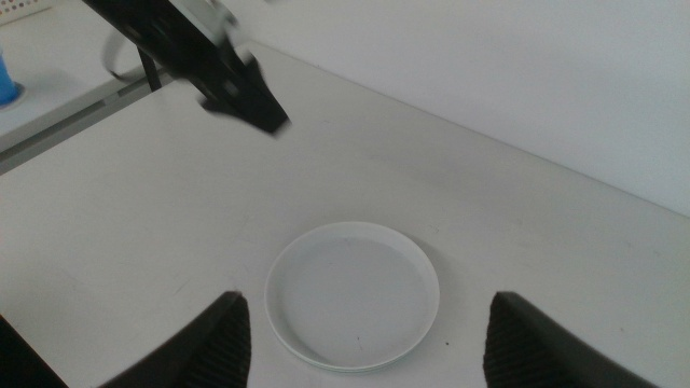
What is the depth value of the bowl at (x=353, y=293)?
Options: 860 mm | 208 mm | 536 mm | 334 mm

536 mm

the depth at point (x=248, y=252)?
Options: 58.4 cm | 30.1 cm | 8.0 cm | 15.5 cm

58.4 cm

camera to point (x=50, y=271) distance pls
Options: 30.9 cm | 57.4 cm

57.4 cm

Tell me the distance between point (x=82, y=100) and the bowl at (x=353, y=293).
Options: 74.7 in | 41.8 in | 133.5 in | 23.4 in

23.4 in

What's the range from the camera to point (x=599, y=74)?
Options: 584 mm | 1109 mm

584 mm

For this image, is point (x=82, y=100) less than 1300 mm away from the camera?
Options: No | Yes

Yes

